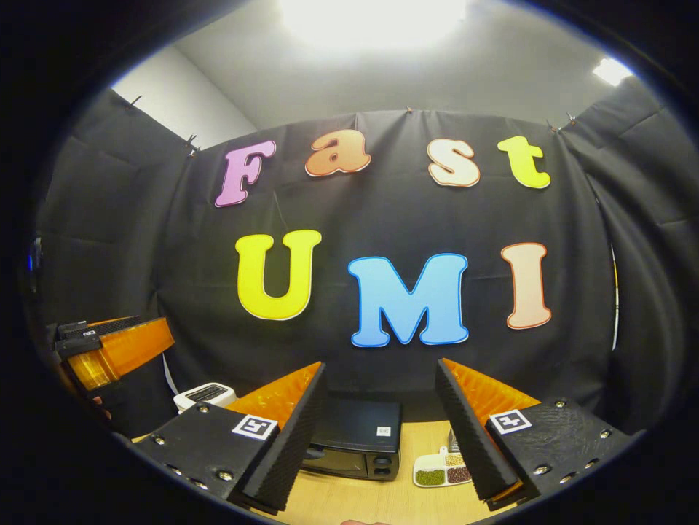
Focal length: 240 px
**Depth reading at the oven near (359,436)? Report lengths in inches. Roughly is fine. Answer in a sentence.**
Measured from the camera, the oven near (359,436) is 14 in away.

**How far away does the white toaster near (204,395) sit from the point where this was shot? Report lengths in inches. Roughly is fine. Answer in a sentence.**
The white toaster near (204,395) has a depth from the camera of 20 in.

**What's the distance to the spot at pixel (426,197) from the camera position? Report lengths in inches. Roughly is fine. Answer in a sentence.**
From where the picture was taken, the spot at pixel (426,197) is about 26 in away.

